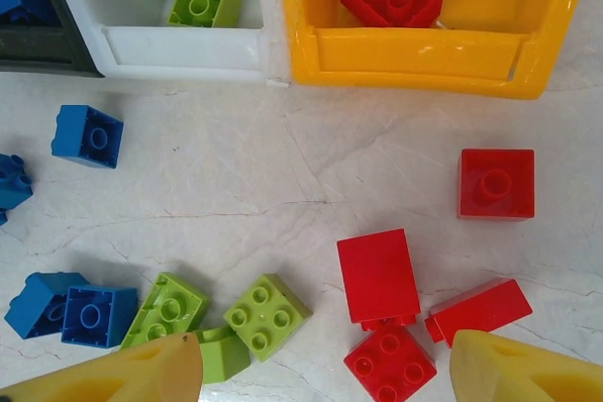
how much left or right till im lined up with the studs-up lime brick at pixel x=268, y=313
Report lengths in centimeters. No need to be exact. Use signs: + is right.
-3

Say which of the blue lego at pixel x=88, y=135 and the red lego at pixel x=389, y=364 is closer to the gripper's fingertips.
red lego

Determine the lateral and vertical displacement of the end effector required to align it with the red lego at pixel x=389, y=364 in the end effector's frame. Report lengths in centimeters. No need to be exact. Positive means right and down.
(3, 8)

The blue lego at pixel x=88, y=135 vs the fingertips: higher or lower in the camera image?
higher

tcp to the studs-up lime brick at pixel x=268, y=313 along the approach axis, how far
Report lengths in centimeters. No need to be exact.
9

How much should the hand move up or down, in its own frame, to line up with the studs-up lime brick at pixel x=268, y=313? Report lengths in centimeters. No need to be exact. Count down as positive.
7

